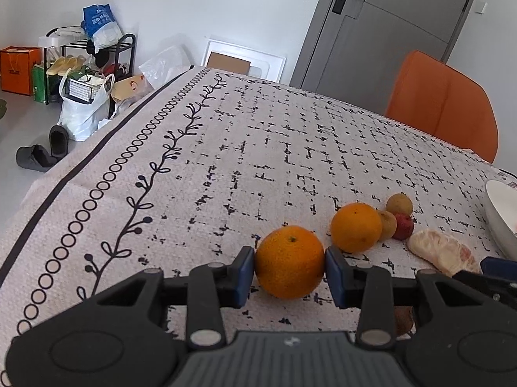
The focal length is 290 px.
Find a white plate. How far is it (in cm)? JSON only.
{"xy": [507, 206], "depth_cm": 36.4}
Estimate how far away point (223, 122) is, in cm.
31.6
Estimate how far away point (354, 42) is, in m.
1.515
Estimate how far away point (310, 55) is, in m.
1.562
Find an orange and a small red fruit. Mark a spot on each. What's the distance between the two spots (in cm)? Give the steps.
Orange: at (290, 255), depth ≈ 13.7 cm
Small red fruit: at (405, 222), depth ≈ 24.0 cm
Difference across the image ≈ 10.0 cm
Depth difference = 24.0 - 13.7 = 10.3 cm
Distance = sqrt(difference across the image^2 + depth difference^2) = sqrt(10.0^2 + 10.3^2) = 14.4 cm
